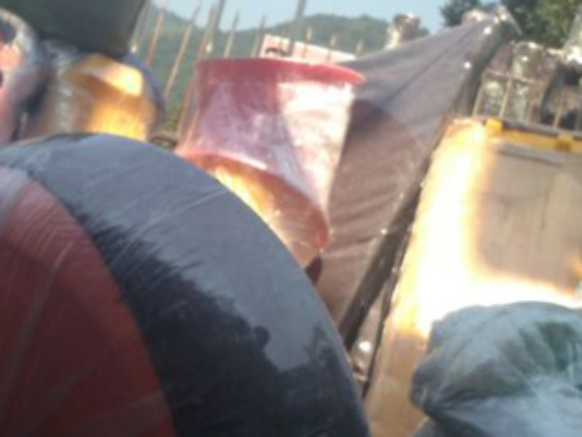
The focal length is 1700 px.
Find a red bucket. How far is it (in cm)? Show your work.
Location: (273, 139)
Opposite edges: (234, 58), (323, 248)
Size in the image = √((323 - 234)² + (248 - 58)²) = 210 px
Physical size ≈ 50.3 cm
Depth = focal length × physical size / size in the image = 1700 × 50.3 / 210 = 407.2 cm
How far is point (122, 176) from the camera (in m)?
2.624
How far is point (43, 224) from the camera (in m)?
2.578
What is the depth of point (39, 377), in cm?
257.4
